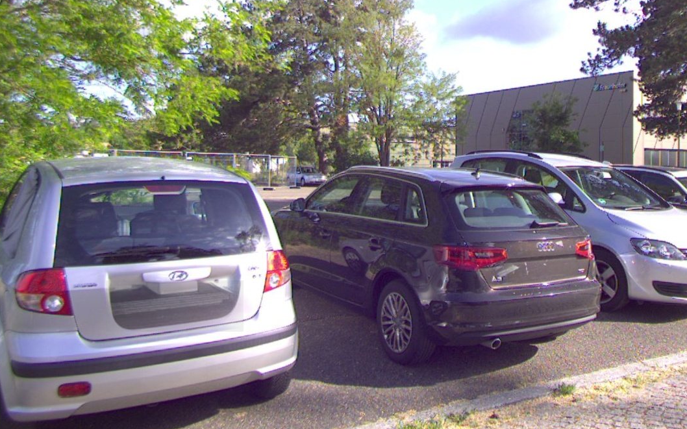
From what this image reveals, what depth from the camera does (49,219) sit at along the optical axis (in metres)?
3.41

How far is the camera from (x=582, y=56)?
2110 cm

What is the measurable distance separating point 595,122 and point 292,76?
30.1 metres

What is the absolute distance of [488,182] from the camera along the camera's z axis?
195 inches

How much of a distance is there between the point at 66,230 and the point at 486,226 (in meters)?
2.75

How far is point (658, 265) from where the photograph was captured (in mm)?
6138

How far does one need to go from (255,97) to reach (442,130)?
14.2 m

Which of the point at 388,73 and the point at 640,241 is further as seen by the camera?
the point at 388,73

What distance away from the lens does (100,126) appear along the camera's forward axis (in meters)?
8.83

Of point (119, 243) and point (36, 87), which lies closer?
point (119, 243)

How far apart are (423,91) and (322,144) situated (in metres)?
8.52

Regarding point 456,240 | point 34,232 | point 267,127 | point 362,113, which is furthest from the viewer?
point 362,113

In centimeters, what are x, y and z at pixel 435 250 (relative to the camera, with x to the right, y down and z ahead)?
(67, 24, 460)

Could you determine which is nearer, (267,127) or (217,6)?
(217,6)

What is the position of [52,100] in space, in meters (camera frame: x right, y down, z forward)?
(-3.01, -1.16, 6.90)

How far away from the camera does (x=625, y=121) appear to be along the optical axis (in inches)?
2234

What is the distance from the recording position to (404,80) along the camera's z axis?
45.4 m

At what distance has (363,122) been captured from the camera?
149 ft

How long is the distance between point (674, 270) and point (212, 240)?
183 inches

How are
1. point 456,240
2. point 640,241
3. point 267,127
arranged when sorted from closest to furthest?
point 456,240, point 640,241, point 267,127

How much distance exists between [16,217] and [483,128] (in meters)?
74.0

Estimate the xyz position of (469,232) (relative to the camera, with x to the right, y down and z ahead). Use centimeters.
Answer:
(88, 11, 437)

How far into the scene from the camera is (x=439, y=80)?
145 ft
